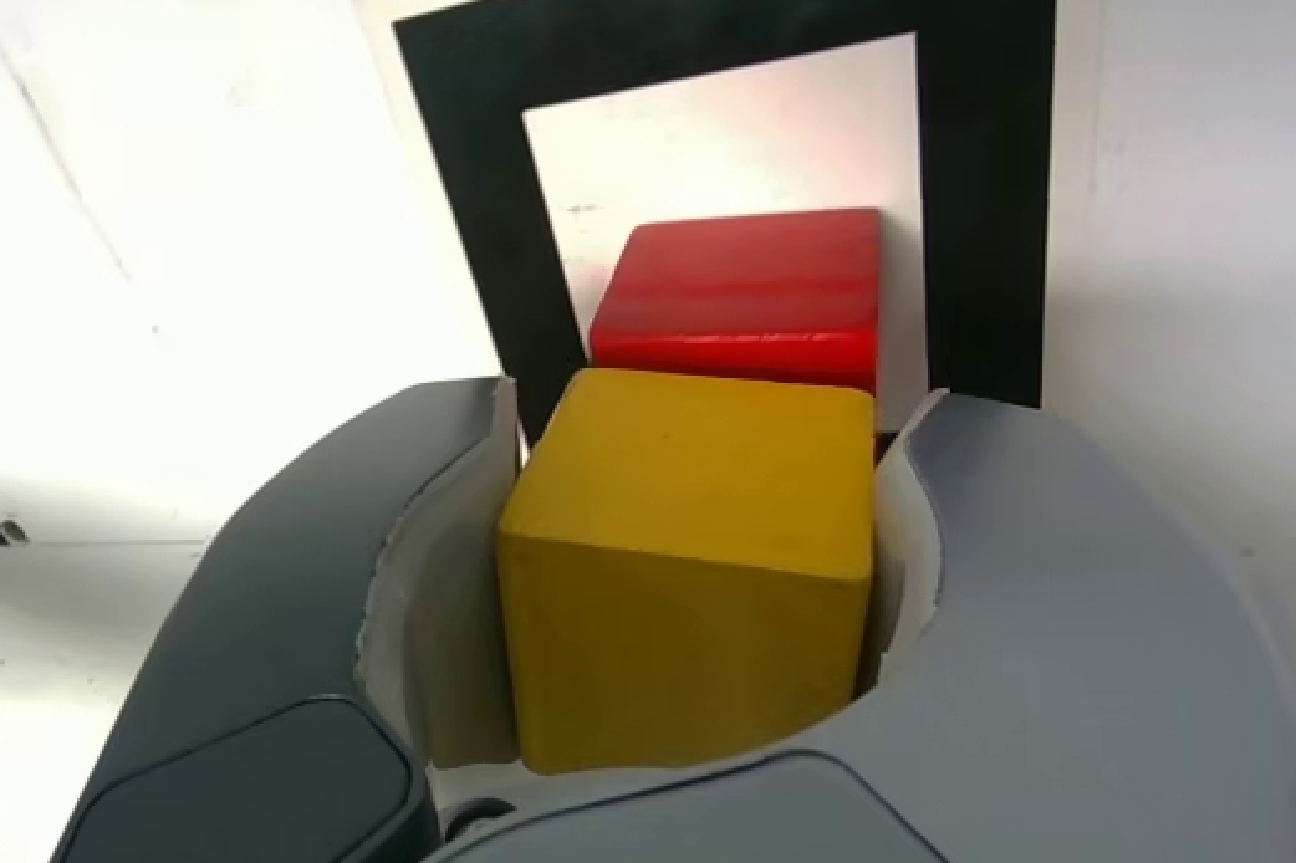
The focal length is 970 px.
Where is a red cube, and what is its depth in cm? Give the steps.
Position in the image: (732, 297)
Edge pixels: (607, 292), (878, 301)
Size in pixels = √((878 - 607)² + (301 - 292)²) = 271 px
Actual size ≈ 4.0 cm
Depth = focal length · actual size / size in pixels = 970 · 4.0 / 271 = 14.3 cm
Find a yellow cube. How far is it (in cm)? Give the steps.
Position in the image: (687, 516)
Edge pixels: (500, 568), (868, 579)
Size in pixels = √((868 - 500)² + (579 - 568)²) = 368 px
Actual size ≈ 3.9 cm
Depth = focal length · actual size / size in pixels = 970 · 3.9 / 368 = 10.3 cm
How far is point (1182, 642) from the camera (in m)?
0.069
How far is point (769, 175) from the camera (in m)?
0.158
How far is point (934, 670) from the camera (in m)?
0.068
